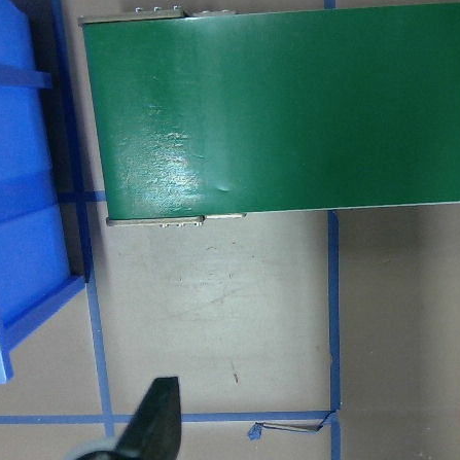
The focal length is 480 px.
The distance between the lens and the blue bin at <16, 280> is 37.6 centimeters.
Measured sideways from the fingers, the position of the blue bin at <16, 280> is 23.2 centimeters to the left.
